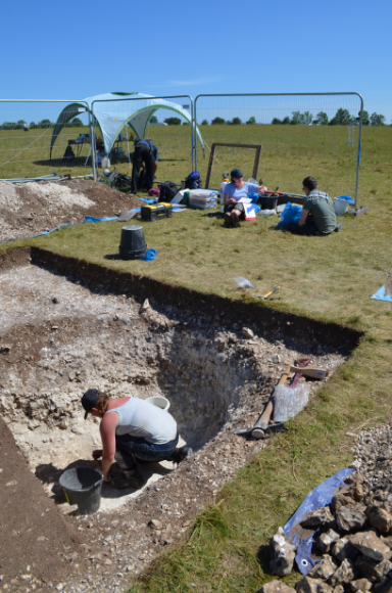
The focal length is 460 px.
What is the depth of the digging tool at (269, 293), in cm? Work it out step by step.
Opposite edges: (256, 297), (280, 287)
Real span parallel to the image plane ~ 34.1 cm
Span in the image = sqrt((280 - 256)**2 + (297 - 287)**2) = 26 px
Distance from the camera = focal length * real span / span in the image = 460 * 34.1 / 26 = 603.3 cm
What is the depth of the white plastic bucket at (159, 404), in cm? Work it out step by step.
Opposite edges: (145, 399), (168, 409)
Real span parallel to the image plane ~ 29.0 cm
Span in the image = sqrt((168 - 145)**2 + (409 - 399)**2) = 25 px
Distance from the camera = focal length * real span / span in the image = 460 * 29.0 / 25 = 533.6 cm
